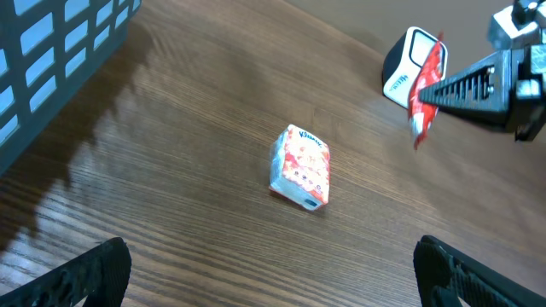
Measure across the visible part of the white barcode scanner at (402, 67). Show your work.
Physical size ≈ 13.8 cm
Edges: (389, 98), (420, 28)
Apparent size = √((420 - 389)² + (98 - 28)²) = 77 px
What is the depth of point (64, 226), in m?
0.180
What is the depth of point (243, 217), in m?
0.238
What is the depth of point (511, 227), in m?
0.407
